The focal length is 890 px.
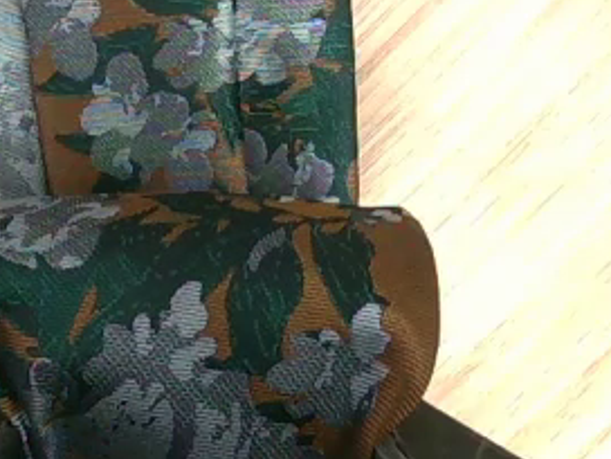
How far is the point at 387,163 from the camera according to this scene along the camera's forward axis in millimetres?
148

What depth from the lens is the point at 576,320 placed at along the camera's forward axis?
15.6cm

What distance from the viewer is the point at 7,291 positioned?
0.10 meters

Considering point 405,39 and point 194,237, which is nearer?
point 194,237

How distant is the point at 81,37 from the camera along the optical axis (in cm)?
12.0

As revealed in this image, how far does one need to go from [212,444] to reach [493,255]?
0.237 ft

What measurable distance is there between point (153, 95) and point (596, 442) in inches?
3.94

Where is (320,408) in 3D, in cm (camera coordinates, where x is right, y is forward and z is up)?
(0.1, 9.7, -1.9)

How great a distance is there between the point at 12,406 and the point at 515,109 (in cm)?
9.3

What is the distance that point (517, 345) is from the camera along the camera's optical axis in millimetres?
156

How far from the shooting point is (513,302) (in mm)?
155

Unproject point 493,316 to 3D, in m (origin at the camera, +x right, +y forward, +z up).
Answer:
(0.032, 0.155, -0.015)

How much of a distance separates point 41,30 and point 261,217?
0.146 feet

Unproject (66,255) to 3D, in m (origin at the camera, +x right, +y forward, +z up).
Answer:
(-0.027, 0.098, -0.003)

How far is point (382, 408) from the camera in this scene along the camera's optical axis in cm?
9.7

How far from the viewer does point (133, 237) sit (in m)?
0.10

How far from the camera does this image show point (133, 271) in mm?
98

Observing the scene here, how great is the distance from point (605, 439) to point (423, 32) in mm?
79
